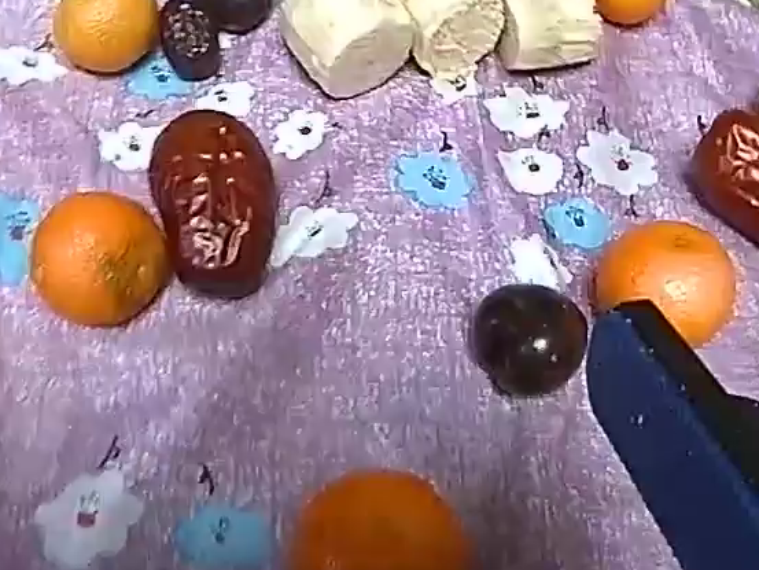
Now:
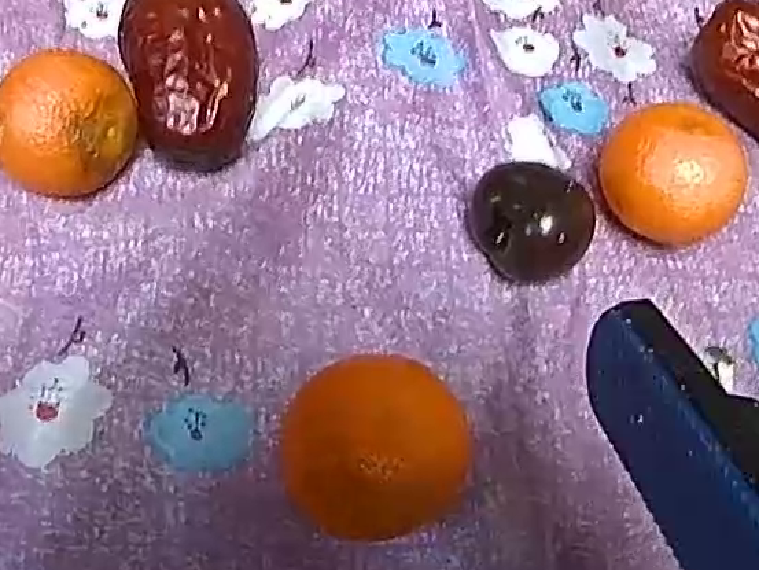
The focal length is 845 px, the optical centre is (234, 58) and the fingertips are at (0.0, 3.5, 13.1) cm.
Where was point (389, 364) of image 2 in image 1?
[393, 476]
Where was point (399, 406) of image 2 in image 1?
[402, 514]
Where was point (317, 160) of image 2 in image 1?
[332, 285]
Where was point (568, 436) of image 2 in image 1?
[557, 535]
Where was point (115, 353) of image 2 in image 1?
[147, 468]
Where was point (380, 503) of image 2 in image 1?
out of view
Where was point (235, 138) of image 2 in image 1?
[256, 269]
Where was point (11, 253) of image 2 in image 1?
[53, 375]
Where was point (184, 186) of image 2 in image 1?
[210, 313]
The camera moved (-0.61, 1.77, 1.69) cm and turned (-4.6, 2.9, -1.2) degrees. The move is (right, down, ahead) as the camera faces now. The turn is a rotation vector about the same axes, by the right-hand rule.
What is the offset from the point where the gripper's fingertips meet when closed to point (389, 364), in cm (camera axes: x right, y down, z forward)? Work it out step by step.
Same point in image 1: (393, 476)
Lens distortion: too large to triangulate
Depth by eye: about 14.1 cm
Right of the camera: about 2.7 cm
Down from the camera: about 5.4 cm
From the fingertips = (right, down, depth) - fingertips = (2.7, 5.4, 14.1) - (0.0, 3.5, 13.1) = (2.7, 1.9, 1.0) cm
Would the fingertips close on that exact spot? no
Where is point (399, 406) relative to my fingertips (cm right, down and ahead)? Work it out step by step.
Same point in image 1: (402, 514)
Lens distortion: too large to triangulate
Depth by eye: about 13.3 cm
Right of the camera: about 2.8 cm
Down from the camera: about 5.9 cm
From the fingertips = (right, down, depth) - fingertips = (2.8, 5.9, 13.3) - (0.0, 3.5, 13.1) = (2.8, 2.4, 0.2) cm
Would the fingertips close on that exact spot? no
